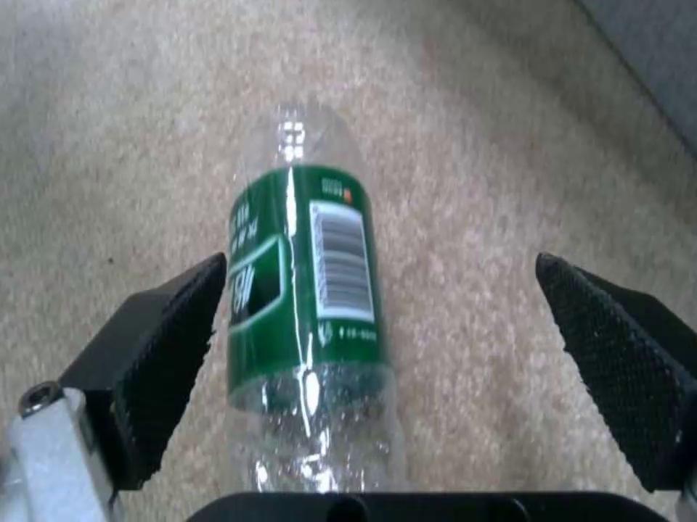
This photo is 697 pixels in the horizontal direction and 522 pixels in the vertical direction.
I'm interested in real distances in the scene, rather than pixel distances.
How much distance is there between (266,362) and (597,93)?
0.792 feet

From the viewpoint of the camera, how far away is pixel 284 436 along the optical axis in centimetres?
10.4

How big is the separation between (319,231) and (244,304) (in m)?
0.031

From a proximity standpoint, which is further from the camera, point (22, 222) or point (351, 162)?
point (22, 222)

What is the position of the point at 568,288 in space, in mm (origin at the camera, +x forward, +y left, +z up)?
(103, -64, -7)

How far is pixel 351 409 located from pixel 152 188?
0.170 meters

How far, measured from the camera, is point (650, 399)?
0.075 meters

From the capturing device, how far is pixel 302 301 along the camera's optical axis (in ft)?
0.362

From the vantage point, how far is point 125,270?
7.49 inches

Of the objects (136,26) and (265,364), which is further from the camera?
(136,26)

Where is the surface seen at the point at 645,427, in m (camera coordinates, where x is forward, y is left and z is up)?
(0.077, -0.065, -0.028)

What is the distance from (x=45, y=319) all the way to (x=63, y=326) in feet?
0.036

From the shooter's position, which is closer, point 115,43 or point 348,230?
point 348,230

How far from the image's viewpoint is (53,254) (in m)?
0.196

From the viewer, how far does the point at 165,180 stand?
0.699 feet

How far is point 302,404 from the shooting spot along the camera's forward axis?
104mm

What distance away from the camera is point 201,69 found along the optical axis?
9.82 inches

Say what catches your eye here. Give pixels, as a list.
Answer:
- green-labelled clear bottle [308, 304]
